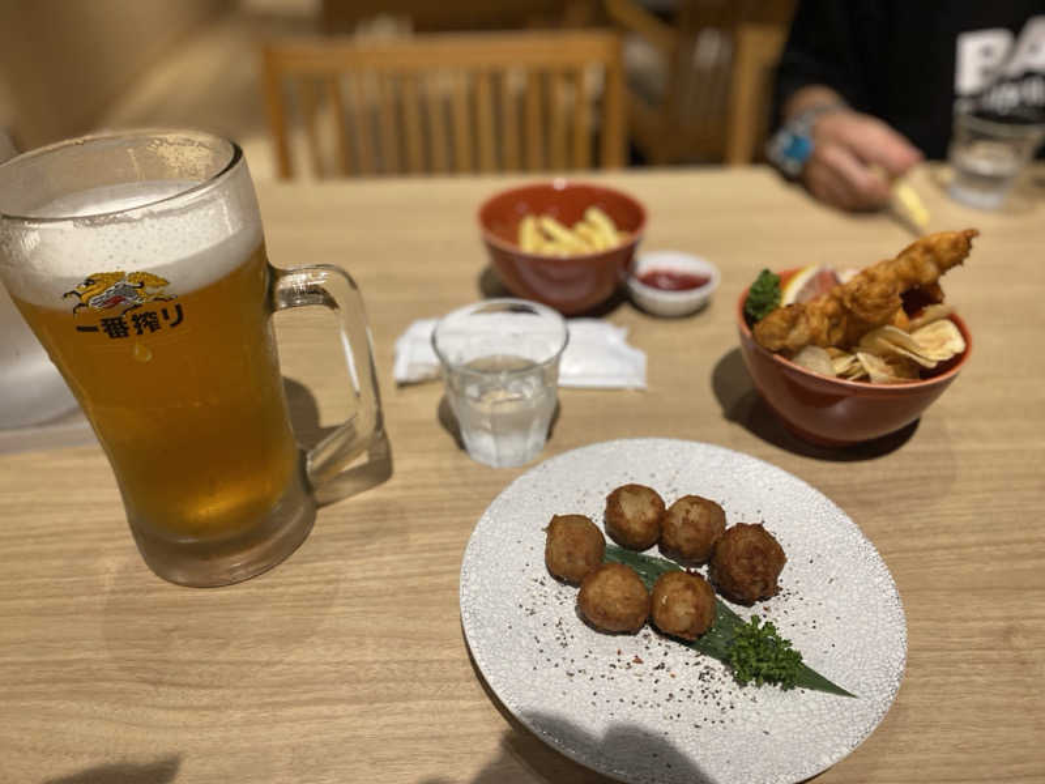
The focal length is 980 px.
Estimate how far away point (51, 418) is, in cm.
59.8
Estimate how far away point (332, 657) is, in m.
0.47
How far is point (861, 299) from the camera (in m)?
0.54
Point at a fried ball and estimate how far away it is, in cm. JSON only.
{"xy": [747, 563], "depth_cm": 47.1}
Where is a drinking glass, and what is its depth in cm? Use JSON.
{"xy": [502, 376], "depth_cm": 55.8}
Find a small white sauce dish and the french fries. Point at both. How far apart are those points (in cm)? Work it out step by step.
Small white sauce dish: pixel (669, 297), depth ≈ 69.0 cm
French fries: pixel (568, 235), depth ≈ 71.1 cm
Offset in the image plane ≈ 8.4 cm
Depth offset = 71.1 − 69.0 = 2.1 cm
Straight-line distance = √(offset in the image plane² + depth offset²) = √(8.4² + 2.1²) = 8.7 cm
